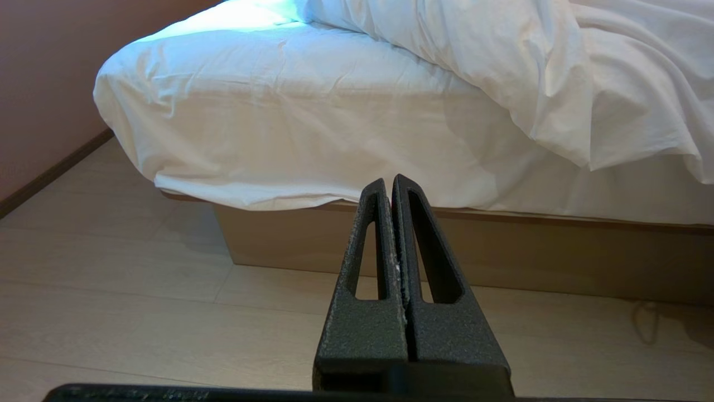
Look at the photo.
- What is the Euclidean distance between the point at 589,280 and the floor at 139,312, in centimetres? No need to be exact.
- 111 centimetres
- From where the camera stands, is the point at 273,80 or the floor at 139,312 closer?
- the point at 273,80
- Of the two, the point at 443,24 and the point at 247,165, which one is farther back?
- the point at 247,165
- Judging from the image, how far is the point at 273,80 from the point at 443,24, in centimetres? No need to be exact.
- 30 centimetres
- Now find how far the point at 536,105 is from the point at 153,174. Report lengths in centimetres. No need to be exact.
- 75 centimetres
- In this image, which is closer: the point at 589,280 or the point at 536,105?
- the point at 536,105
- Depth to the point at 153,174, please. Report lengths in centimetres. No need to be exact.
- 78 centimetres
